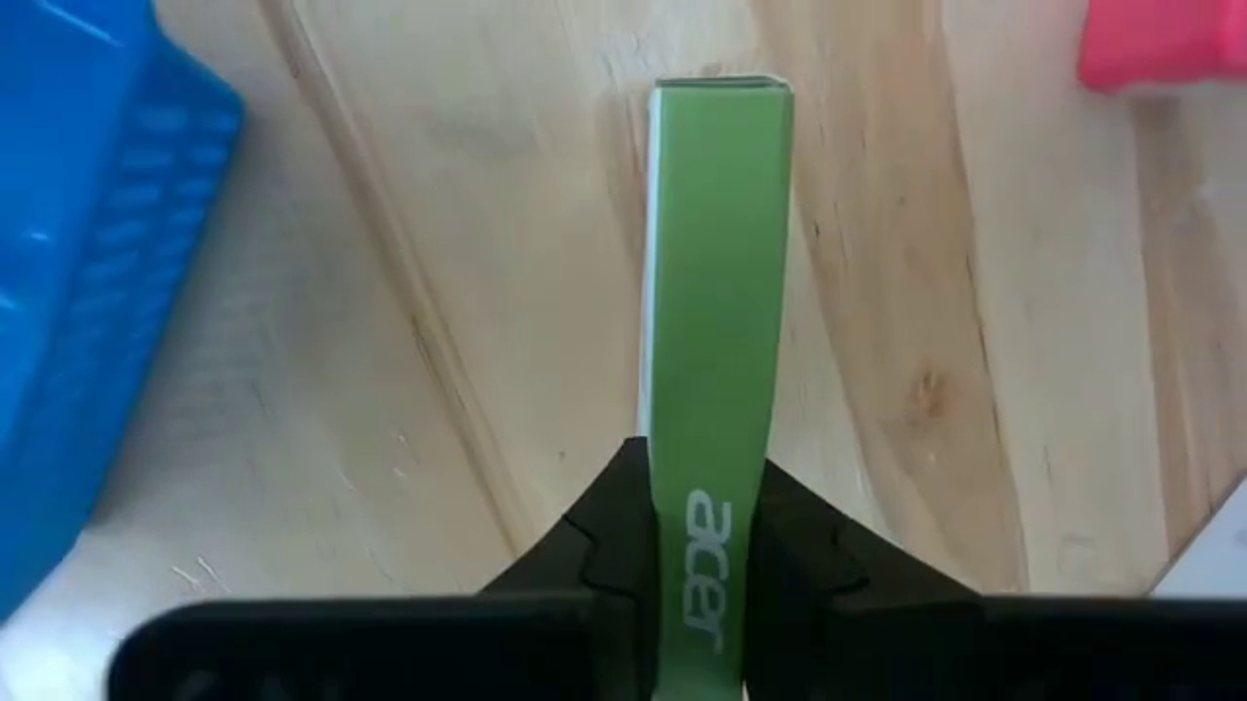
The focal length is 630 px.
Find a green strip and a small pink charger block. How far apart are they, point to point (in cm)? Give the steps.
Green strip: at (721, 129), depth: about 6.5 cm
Small pink charger block: at (1158, 41), depth: about 13.4 cm
Difference in the image plane: about 11.3 cm
Depth difference = 13.4 - 6.5 = 6.9 cm
Straight-line distance = sqrt(difference in the image plane^2 + depth difference^2) = sqrt(11.3^2 + 6.9^2) = 13.2 cm
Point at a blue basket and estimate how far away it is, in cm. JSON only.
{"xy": [119, 113], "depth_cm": 9.0}
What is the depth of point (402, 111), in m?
0.145
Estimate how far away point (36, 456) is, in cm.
11.0
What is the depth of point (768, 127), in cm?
6.5
